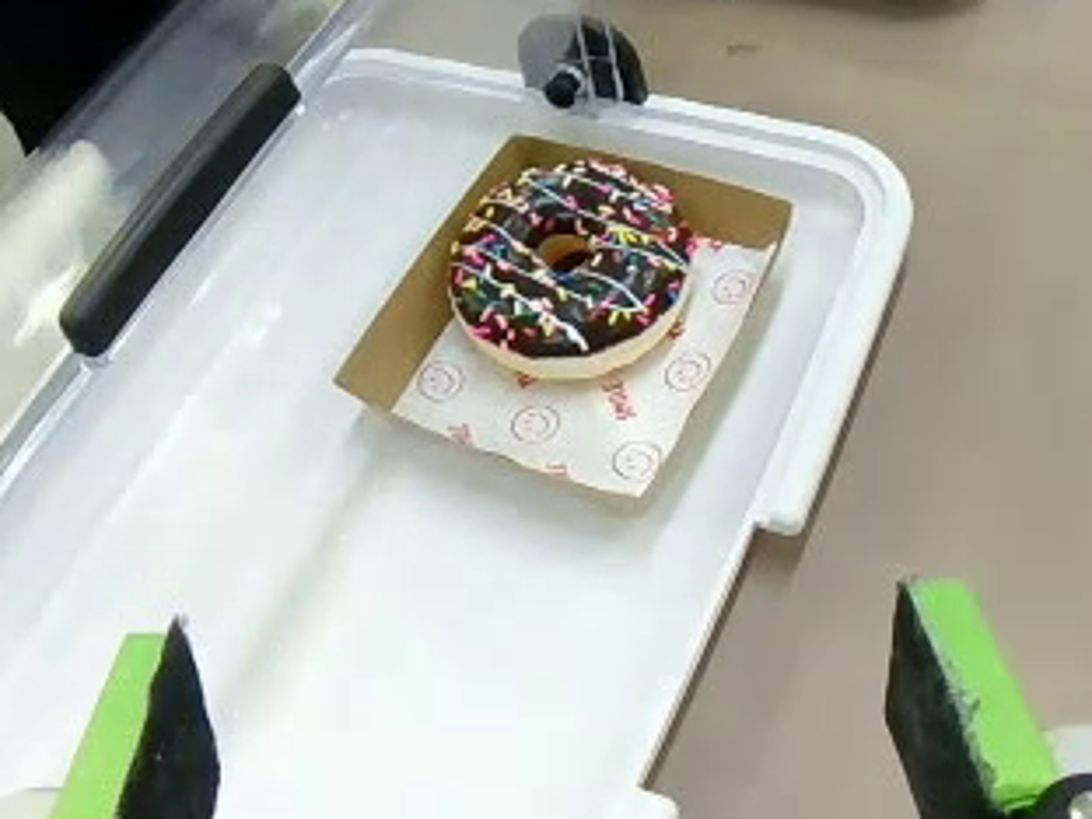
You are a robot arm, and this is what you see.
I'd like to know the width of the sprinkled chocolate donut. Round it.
Approx. 9 cm

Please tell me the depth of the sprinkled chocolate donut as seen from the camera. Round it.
Approx. 47 cm

